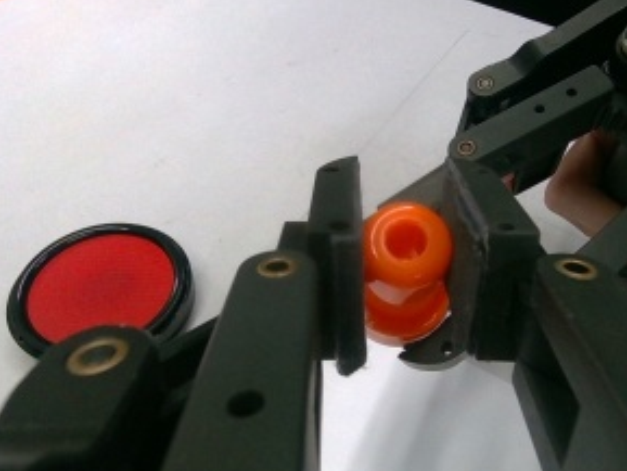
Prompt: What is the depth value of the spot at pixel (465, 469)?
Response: 169 mm

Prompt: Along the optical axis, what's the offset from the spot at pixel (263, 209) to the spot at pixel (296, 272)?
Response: -175 mm

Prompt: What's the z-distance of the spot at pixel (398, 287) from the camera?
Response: 95 mm

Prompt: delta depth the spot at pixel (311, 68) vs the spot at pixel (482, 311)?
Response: 257 mm

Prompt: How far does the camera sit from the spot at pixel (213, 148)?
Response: 278 mm

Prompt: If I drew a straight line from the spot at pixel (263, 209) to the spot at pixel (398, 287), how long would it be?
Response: 162 mm

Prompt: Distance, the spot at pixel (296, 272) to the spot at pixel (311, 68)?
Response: 291 mm

